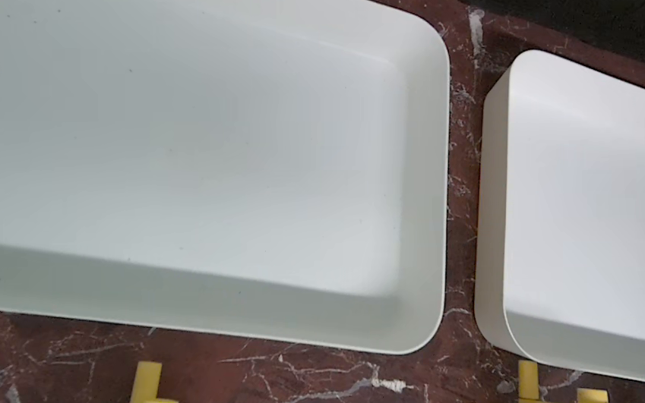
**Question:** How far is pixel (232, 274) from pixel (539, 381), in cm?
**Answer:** About 18.6 cm apart.

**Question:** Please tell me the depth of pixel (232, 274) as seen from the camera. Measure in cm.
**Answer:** 28.2 cm or so.

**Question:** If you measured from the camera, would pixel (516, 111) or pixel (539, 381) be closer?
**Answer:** That's pixel (539, 381).

